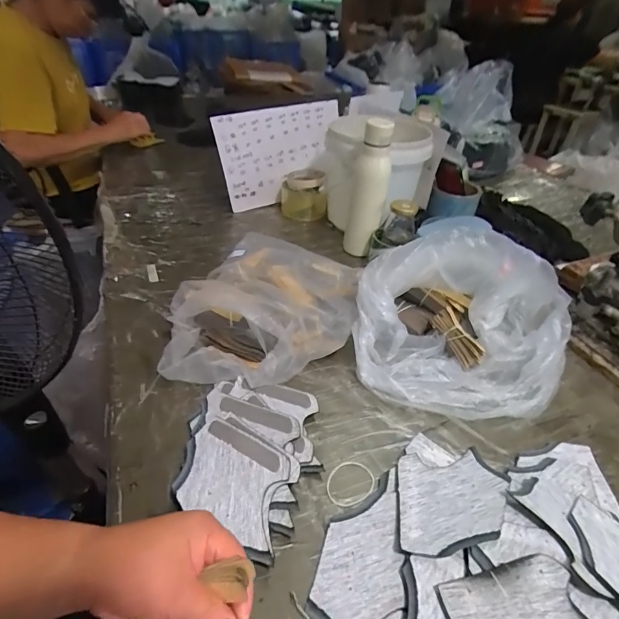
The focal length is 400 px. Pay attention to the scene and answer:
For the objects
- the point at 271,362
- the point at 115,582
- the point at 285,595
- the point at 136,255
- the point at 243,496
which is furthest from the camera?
the point at 136,255

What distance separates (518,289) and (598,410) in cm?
18.3

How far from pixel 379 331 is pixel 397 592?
300mm

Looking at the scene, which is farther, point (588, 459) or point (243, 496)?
point (588, 459)

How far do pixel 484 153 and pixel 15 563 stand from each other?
1193 mm

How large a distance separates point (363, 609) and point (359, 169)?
62.4 cm

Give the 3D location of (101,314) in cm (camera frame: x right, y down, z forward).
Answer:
(-34.5, 0.8, 65.8)

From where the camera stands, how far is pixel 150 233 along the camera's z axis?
0.80 metres

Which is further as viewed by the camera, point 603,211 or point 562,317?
point 562,317

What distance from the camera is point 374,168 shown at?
0.69 m

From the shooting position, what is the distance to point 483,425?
1.573 feet

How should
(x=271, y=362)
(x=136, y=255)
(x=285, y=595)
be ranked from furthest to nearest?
1. (x=136, y=255)
2. (x=271, y=362)
3. (x=285, y=595)

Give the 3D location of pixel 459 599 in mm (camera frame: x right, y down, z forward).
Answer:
(120, 232, 317)

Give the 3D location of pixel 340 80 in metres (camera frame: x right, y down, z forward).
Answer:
(0.171, -1.247, 2.156)

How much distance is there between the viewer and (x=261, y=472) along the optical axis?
15.51 inches

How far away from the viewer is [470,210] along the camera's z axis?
805 mm

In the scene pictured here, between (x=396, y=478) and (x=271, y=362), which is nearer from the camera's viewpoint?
(x=396, y=478)

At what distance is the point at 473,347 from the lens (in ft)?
1.79

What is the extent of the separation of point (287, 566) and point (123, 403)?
0.856ft

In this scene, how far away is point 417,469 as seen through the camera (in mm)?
420

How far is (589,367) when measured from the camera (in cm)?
57.3

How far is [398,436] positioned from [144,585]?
29.5 centimetres

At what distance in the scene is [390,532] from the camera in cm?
36.9
